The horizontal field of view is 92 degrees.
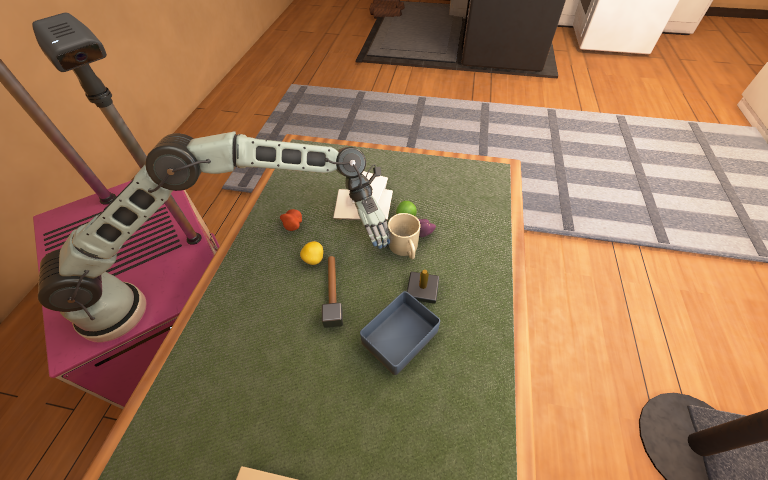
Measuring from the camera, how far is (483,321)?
37.07 inches

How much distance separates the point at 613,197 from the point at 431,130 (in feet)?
4.17

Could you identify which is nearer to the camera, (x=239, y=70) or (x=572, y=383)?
(x=572, y=383)

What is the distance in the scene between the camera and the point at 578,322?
1.79 meters

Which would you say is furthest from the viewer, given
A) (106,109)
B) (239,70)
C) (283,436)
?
(239,70)

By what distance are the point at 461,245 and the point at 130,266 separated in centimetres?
111.2

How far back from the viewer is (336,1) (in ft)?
14.28

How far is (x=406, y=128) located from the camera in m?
2.74

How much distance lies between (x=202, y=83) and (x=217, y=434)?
3.02 meters

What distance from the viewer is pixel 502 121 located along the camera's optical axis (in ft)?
9.12

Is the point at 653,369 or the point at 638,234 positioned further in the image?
the point at 638,234

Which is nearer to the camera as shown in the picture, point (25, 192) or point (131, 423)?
point (131, 423)

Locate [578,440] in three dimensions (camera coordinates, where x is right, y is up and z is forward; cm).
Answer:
(77.3, -79.7, 147.3)

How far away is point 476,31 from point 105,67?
2.64 metres

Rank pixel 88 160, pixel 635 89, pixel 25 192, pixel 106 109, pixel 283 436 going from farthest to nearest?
1. pixel 635 89
2. pixel 88 160
3. pixel 25 192
4. pixel 106 109
5. pixel 283 436

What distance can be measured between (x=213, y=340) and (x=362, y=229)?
1.653ft

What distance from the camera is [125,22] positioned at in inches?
88.96

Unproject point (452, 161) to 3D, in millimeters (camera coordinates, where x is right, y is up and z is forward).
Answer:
(246, 281, 1330)

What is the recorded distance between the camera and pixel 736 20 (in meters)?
3.88

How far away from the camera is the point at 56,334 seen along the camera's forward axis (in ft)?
3.67

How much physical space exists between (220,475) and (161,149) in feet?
2.29

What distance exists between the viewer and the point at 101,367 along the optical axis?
1126mm

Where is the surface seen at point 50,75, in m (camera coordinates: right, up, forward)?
(-1.696, 0.837, 1.886)
